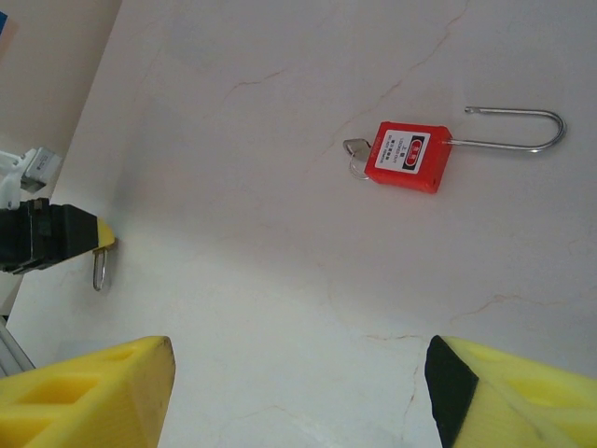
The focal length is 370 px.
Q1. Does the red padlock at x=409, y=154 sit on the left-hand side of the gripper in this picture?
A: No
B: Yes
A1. A

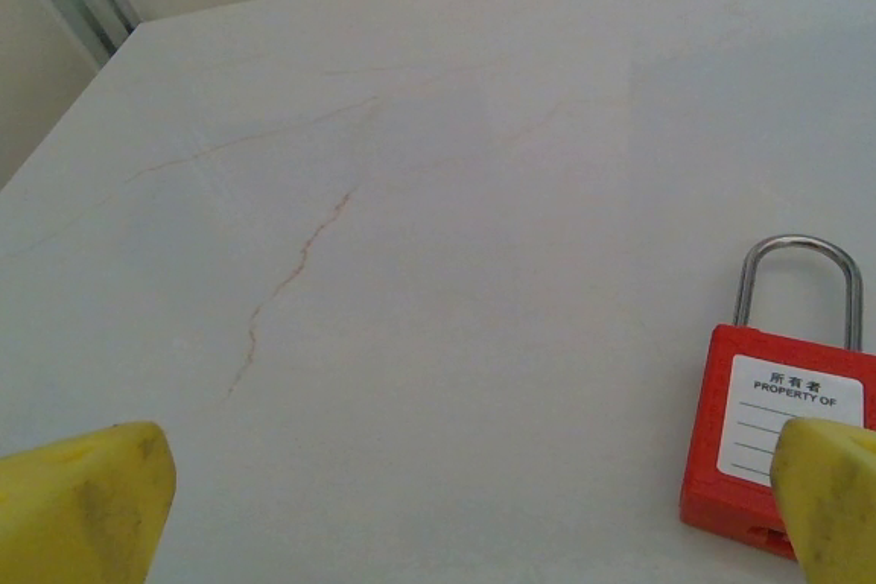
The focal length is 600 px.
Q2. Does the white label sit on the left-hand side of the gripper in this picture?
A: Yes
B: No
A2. B

